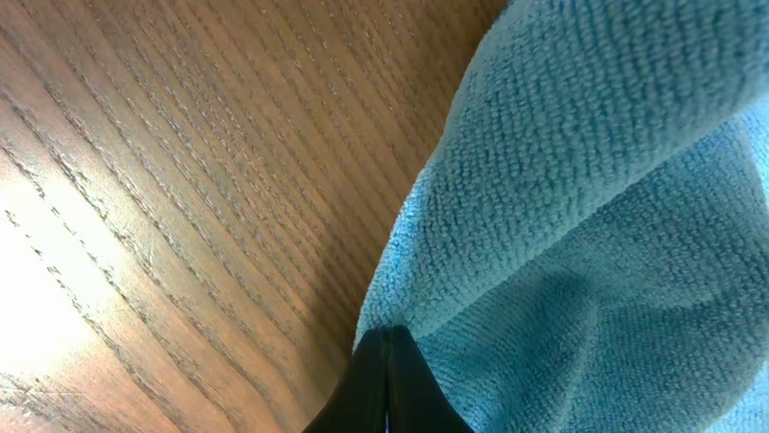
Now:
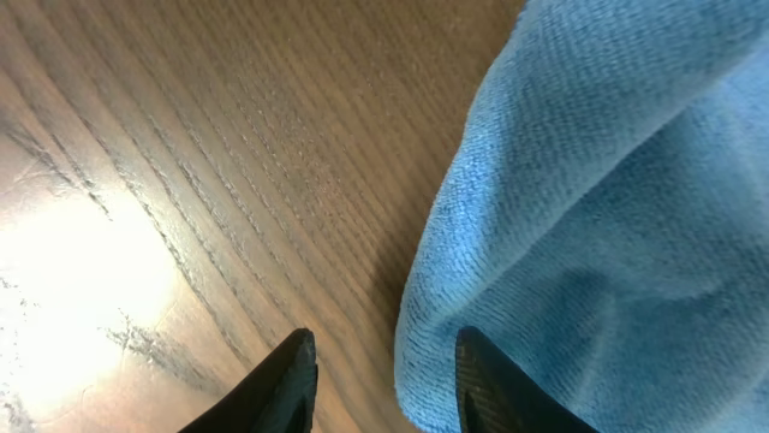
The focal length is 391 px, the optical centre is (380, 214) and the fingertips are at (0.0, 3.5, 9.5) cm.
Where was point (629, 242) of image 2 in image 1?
[618, 246]
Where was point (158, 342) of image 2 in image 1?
[37, 389]
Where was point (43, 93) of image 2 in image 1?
out of view
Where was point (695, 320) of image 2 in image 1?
[686, 332]
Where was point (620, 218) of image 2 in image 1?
[610, 219]
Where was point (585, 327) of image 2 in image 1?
[567, 339]
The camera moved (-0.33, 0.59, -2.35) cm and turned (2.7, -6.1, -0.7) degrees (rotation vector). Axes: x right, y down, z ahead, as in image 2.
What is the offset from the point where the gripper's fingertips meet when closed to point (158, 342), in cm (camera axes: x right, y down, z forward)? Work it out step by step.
Match in image 1: (37, 389)
Lens distortion: small
Without the rotation = (37, 389) rotated by (-2.7, 6.1, 0.7) degrees = (97, 392)
Parallax in x = 97 - 158 = -61 px
Pixels from centre = 97 - 380 = -283 px
Depth = (focal length * move right - pixels from centre * move ahead) / parallax = (391 * (-0.33) - (-283) * (-2.35)) / (-61) = (-129.03 - 665.05) / (-61) = -794.08 / (-61) = 13.0 cm
Right of the camera = (x - centre x) * depth / focal length = (158 - 380) * 13.0 / 391 = -7.4 cm
Down from the camera = (y - centre y) * depth / focal length = (342 - 214) * 13.0 / 391 = 4.3 cm
From the fingertips = (right, down, depth) - fingertips = (-7.4, 4.3, 13.0) - (0.0, 3.5, 9.5) = (-7.4, 0.8, 3.5) cm
If I closed now, would that point be between the fingertips? no
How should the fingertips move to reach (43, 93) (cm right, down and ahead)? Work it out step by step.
Match in image 1: out of view, so can't triangulate
Depth ~ 11.7 cm
Right of the camera = (x - centre x) * depth / focal length = (43 - 380) * 11.7 / 391 = -10.1 cm
Down from the camera = (y - centre y) * depth / focal length = (93 - 214) * 11.7 / 391 = -3.6 cm
From the fingertips = (right, down, depth) - fingertips = (-10.1, -3.6, 11.7) - (0.0, 3.5, 9.5) = (-10.1, -7.1, 2.2) cm
If I closed now, would that point be between the fingertips? no
